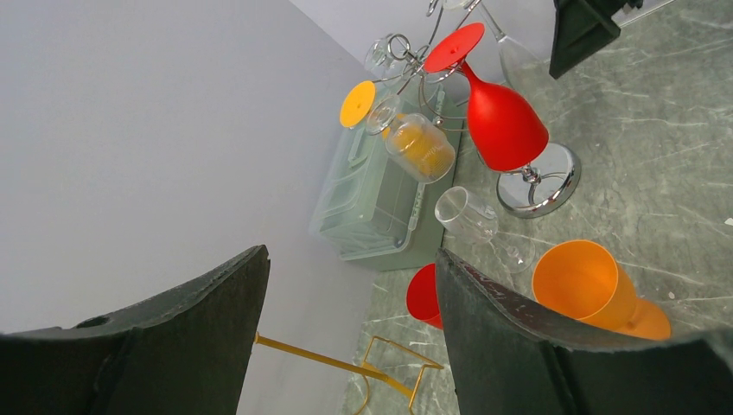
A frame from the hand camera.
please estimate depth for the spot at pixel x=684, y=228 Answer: about 46.0 centimetres
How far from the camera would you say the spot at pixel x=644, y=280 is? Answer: about 46.7 centimetres
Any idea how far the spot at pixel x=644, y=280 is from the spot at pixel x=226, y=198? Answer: about 67.9 centimetres
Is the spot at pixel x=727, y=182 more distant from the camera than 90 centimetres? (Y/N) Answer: N
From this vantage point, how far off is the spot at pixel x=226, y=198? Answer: about 71.9 centimetres
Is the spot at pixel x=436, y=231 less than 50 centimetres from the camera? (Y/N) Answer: N
